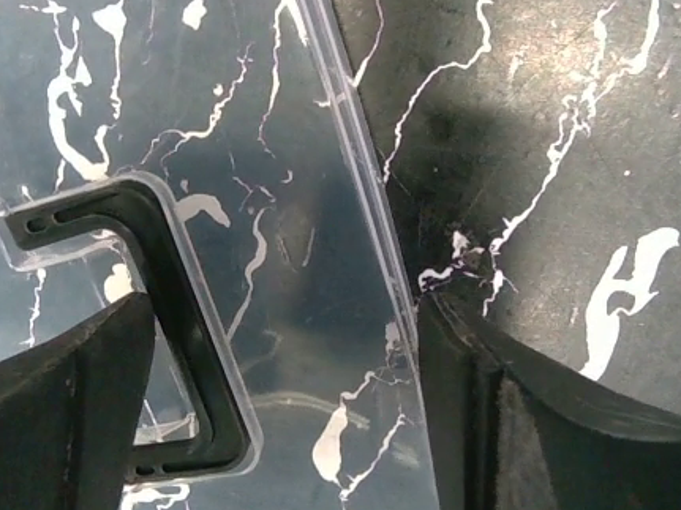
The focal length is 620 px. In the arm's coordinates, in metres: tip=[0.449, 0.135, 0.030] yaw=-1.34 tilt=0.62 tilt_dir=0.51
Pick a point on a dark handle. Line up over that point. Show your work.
Dark handle: at (124, 207)
Spot straight below the gripper: (298, 281)
Gap right in the picture: about -0.046 m
Gap up in the picture: about 0.018 m
Picture right, in the arm's axes = (cos(yaw), sin(yaw)) = (cos(-1.34), sin(-1.34)) = (0.229, -0.973)
Picture up, in the arm's axes = (-sin(yaw), cos(yaw)) = (0.973, 0.229)
Move = gap right * picture right + gap up * picture up = -0.046 * (0.229, -0.973) + 0.018 * (0.973, 0.229) = (0.007, 0.049) m
New position = tip + move = (0.449, 0.135) + (0.007, 0.049) = (0.456, 0.184) m
Length of the move = sqrt(0.007^2 + 0.049^2) = 0.049 m
Lined up already (within 0.02 m)? 0.049 >= 0.02, so no
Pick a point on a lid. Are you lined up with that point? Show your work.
Lid: at (51, 22)
Spot straight below the gripper: (298, 281)
Gap right in the picture: about -0.062 m
Gap up in the picture: about 0.065 m
Picture right, in the arm's axes = (cos(yaw), sin(yaw)) = (cos(-1.34), sin(-1.34)) = (0.229, -0.973)
Picture up, in the arm's axes = (-sin(yaw), cos(yaw)) = (0.973, 0.229)
Move = gap right * picture right + gap up * picture up = -0.062 * (0.229, -0.973) + 0.065 * (0.973, 0.229) = (0.049, 0.075) m
New position = tip + move = (0.449, 0.135) + (0.049, 0.075) = (0.498, 0.210) m
Length of the move = sqrt(0.049^2 + 0.075^2) = 0.090 m
Lined up (within 0.02 m)? 0.090 >= 0.02, so no
